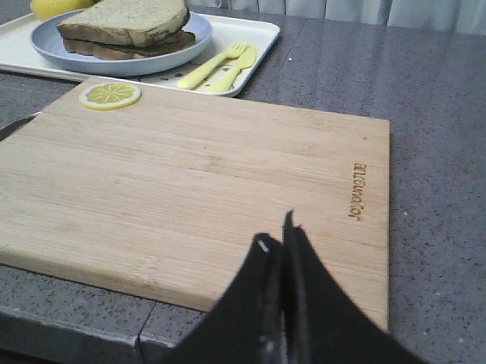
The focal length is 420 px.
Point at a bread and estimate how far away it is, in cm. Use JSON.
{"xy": [123, 19], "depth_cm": 51.5}
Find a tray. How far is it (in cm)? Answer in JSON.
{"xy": [20, 58], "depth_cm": 54.5}
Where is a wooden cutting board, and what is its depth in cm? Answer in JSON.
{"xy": [144, 200], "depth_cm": 30.9}
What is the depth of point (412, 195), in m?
0.352
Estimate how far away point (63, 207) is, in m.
0.300
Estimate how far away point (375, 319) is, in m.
0.236
